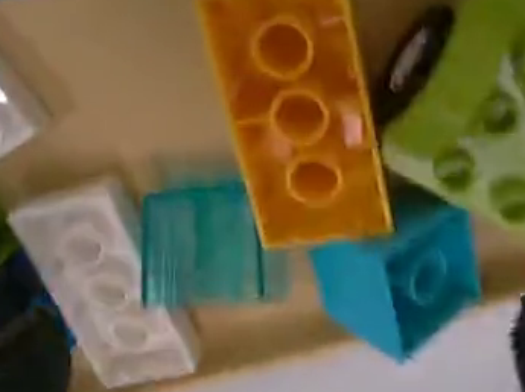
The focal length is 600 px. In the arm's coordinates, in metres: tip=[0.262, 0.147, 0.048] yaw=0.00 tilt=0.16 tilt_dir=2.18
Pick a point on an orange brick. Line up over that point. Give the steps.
Orange brick: pixel (300, 111)
Spot straight below the gripper: (311, 196)
Gap right in the picture ≈ -0.002 m
Gap up in the picture ≈ 0.021 m
Picture right, in the arm's axes = (cos(yaw), sin(yaw)) = (cos(0.00), sin(0.00)) = (1.000, 0.000)
Picture up, in the arm's axes = (-sin(yaw), cos(yaw)) = (0.000, 1.000)
Move = gap right · picture right + gap up · picture up = -0.002 · (1.000, 0.000) + 0.021 · (0.000, 1.000) = (-0.002, 0.021) m
Target = tip + move = (0.262, 0.147) + (-0.002, 0.021) = (0.260, 0.168) m
Distance to move = √((-0.002)² + 0.021²) = 0.021 m
Already lined up (within 0.02 m)? 0.021 ≥ 0.02, so no
